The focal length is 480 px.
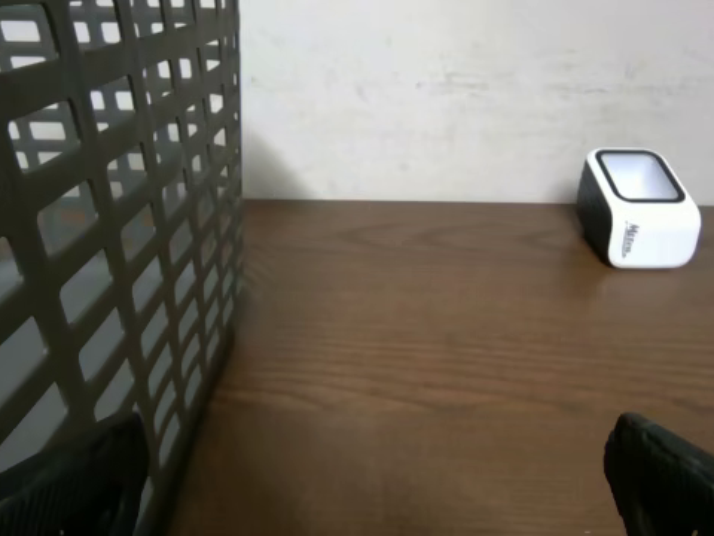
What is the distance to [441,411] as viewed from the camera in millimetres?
320

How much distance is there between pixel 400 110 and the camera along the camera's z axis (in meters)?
0.559

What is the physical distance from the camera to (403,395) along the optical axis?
13.07 inches

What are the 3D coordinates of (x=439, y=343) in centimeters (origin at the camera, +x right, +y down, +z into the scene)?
(6.5, 5.9, 37.8)

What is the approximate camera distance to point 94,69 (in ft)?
0.478

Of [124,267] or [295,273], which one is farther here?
[295,273]

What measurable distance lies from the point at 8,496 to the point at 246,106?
0.553 m

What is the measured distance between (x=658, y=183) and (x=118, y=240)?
49.6 cm

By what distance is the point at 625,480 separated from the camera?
0.086 metres

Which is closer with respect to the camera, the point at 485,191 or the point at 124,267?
the point at 124,267

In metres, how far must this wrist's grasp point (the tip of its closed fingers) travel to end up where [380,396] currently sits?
0.242

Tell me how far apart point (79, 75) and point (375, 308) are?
1.011 ft

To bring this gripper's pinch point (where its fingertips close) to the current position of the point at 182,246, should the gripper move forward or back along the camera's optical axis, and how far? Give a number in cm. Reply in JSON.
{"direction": "forward", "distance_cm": 14.3}

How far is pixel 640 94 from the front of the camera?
1.766ft

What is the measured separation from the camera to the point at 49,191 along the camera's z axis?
0.131m

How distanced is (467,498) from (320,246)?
306 millimetres

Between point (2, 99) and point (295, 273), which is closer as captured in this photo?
point (2, 99)

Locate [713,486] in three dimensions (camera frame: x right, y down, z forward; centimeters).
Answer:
(5.0, 3.0, 6.5)

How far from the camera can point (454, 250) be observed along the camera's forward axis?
1.654 feet

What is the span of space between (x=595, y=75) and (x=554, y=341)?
33.4cm

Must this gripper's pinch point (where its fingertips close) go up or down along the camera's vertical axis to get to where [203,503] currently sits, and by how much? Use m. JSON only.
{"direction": "down", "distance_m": 0.095}

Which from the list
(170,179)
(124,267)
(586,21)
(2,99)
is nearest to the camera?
(2,99)

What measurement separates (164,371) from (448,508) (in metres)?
0.166

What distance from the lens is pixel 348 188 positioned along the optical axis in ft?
2.005

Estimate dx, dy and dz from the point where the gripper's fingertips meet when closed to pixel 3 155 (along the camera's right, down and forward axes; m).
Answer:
(-0.084, -0.060, 0.018)

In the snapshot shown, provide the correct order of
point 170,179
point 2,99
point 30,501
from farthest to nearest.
point 170,179, point 2,99, point 30,501

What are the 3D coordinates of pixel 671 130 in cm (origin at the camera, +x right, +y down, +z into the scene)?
(37.5, -16.4, 55.7)
